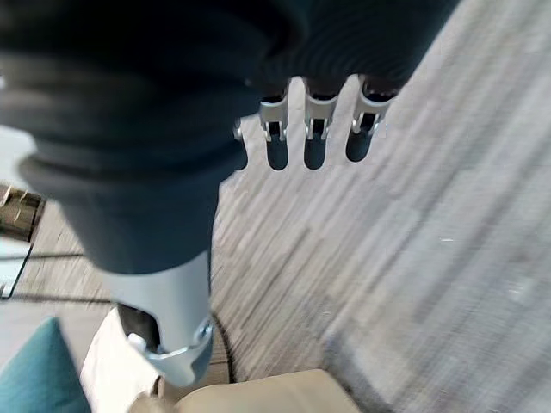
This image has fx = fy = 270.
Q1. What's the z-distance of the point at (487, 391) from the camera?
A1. The point at (487, 391) sits about 469 mm away.

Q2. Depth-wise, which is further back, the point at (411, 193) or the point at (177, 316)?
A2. The point at (411, 193) is farther.

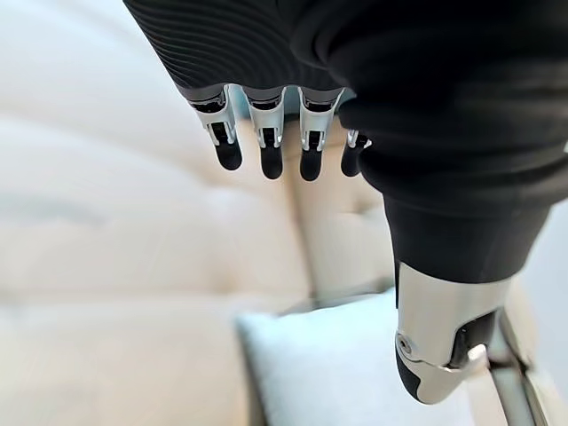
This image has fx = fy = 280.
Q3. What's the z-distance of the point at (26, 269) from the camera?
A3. The point at (26, 269) sits about 226 mm away.

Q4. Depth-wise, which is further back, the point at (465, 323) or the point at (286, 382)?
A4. The point at (286, 382) is farther.

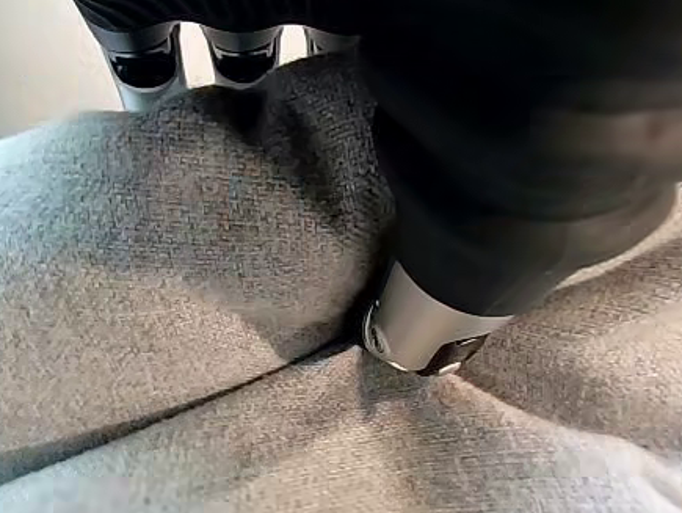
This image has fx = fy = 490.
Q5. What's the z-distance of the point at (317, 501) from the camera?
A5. The point at (317, 501) sits about 81 mm away.

